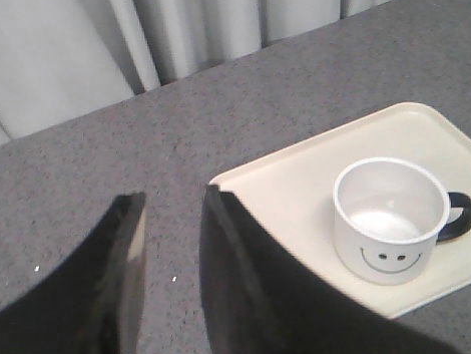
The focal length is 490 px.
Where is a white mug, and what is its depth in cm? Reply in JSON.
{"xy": [393, 207], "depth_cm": 49.8}
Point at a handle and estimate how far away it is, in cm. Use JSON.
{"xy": [460, 227], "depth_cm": 45.7}
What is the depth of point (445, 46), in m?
0.685
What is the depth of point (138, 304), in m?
0.103
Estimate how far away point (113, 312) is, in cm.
7.5
